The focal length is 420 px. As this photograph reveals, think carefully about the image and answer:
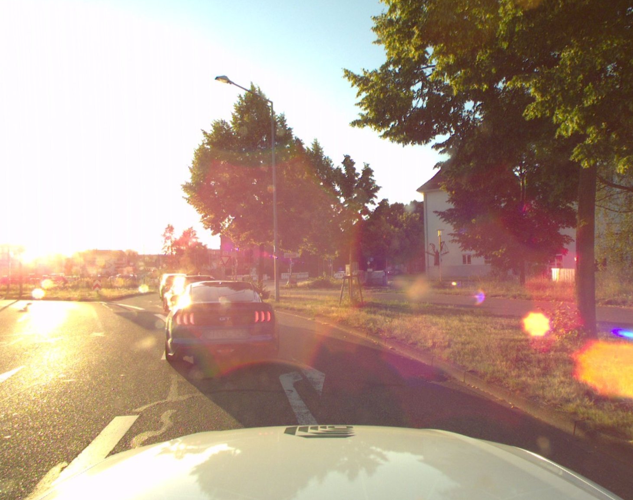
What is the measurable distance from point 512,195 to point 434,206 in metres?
38.3

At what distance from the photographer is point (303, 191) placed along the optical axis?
23991mm

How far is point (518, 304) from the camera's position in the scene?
15.6m

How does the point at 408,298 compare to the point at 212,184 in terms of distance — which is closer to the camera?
the point at 408,298

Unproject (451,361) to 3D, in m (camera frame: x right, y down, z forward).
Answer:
(2.10, 1.71, 6.49)

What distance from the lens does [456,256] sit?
180ft

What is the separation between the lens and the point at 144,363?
7314mm

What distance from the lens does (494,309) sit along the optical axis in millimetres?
14405

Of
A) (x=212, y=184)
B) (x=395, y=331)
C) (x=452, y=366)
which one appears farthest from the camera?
(x=212, y=184)

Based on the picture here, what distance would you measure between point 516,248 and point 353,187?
8270 millimetres

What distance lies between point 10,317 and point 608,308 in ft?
70.6

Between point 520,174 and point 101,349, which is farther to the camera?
point 520,174

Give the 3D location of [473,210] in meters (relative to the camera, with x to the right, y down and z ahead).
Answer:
(7.58, -1.87, 20.51)

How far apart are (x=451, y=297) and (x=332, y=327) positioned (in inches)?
401

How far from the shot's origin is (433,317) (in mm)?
12683

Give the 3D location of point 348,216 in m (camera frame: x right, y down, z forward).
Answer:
(1.20, -1.24, 16.07)

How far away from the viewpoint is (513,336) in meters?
8.73

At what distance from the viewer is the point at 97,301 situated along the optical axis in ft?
84.2

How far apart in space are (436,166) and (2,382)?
8.69m

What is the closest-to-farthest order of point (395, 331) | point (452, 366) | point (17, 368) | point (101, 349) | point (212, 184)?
point (452, 366) < point (17, 368) < point (101, 349) < point (395, 331) < point (212, 184)

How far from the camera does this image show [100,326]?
12.8 m

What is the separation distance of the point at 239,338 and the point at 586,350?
5495mm

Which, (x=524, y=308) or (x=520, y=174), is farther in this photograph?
(x=520, y=174)
